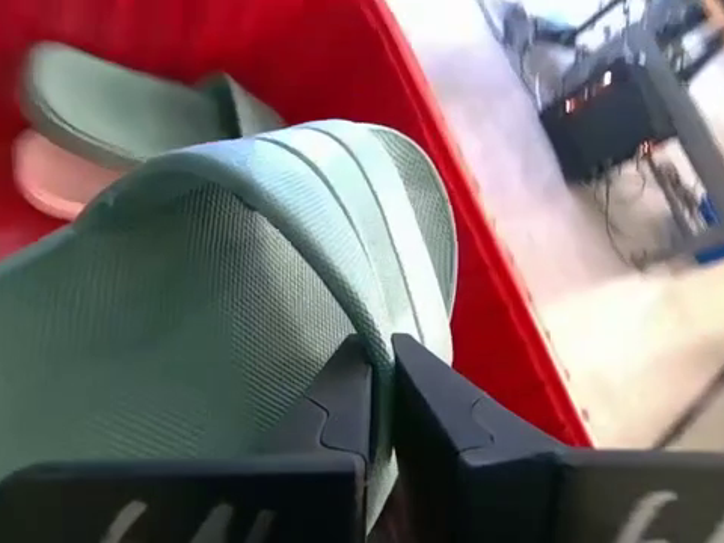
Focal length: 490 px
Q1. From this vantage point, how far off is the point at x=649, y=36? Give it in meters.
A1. Around 2.581 m.

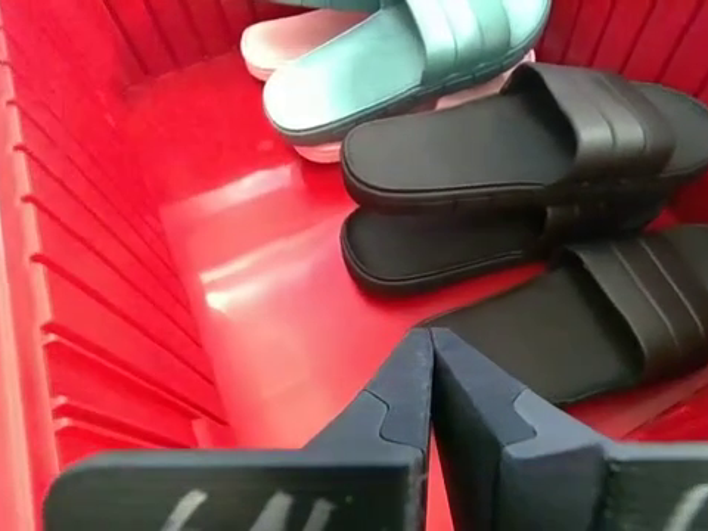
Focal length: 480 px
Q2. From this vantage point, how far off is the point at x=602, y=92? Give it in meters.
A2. Around 0.286 m.

